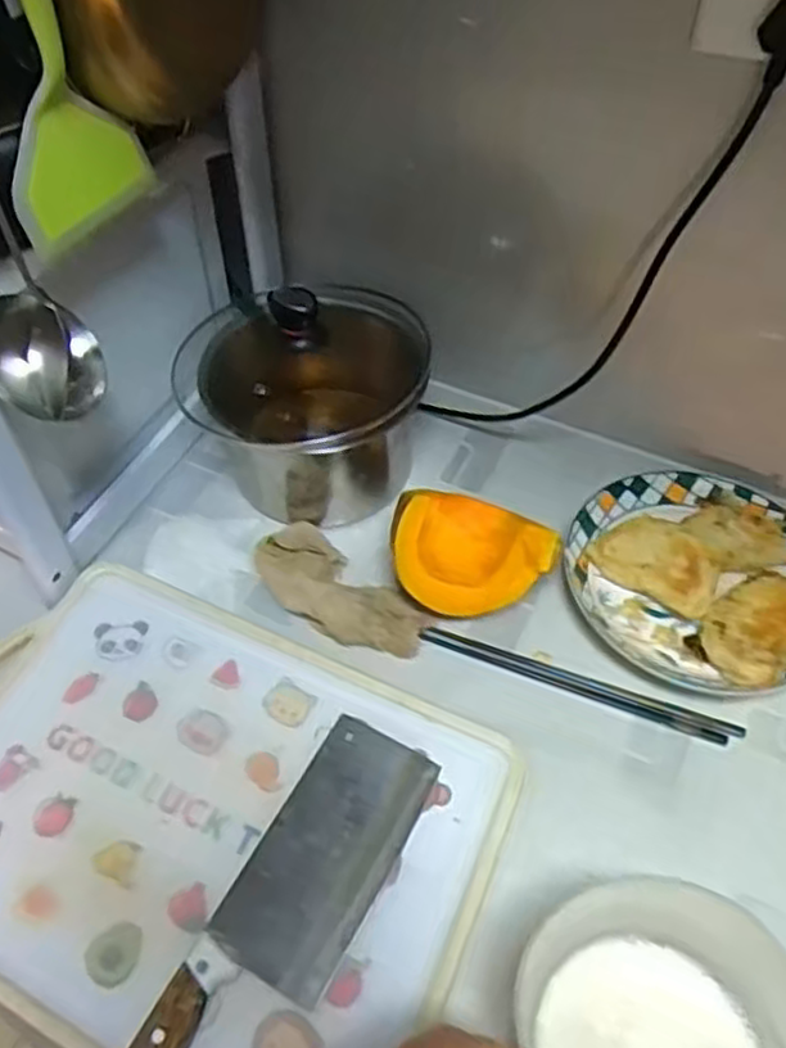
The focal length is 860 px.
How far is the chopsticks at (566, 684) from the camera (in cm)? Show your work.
Edges: (422, 633), (742, 739)
Real size ≈ 25.4 cm
Size in the image = √((742 − 422)² + (739 − 633)²) = 337 px
Distance = focal length × real size ÷ size in the image = 860 × 25.4 ÷ 337 = 64.8 cm
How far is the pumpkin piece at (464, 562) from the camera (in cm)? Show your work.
Edges: (390, 552), (560, 552)
Real size ≈ 13.5 cm
Size in the image = 560 − 390 = 170 px
Distance = focal length × real size ÷ size in the image = 860 × 13.5 ÷ 170 = 68.3 cm
